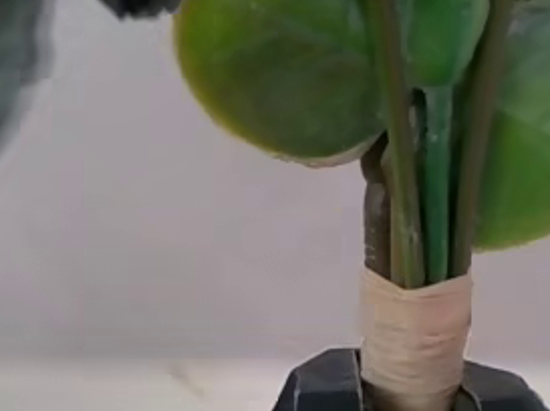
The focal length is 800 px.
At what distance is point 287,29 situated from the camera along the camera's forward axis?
0.078 meters

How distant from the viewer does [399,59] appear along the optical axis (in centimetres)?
7.5

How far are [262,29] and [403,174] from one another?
1.9 cm

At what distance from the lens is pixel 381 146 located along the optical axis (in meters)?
0.081

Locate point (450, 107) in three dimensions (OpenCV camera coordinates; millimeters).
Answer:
(17, -9, 77)

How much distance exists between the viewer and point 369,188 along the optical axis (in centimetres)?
8.1

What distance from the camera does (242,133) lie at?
8.2 cm

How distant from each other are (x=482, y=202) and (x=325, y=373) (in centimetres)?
2.5

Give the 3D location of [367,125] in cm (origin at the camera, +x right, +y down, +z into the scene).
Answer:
(0.9, -0.8, 7.9)

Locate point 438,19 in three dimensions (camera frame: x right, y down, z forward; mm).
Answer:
(15, -17, 75)

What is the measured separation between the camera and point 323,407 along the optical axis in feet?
0.256

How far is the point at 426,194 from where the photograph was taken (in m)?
0.078

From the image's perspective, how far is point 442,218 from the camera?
7.8 cm

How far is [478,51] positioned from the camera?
77 mm
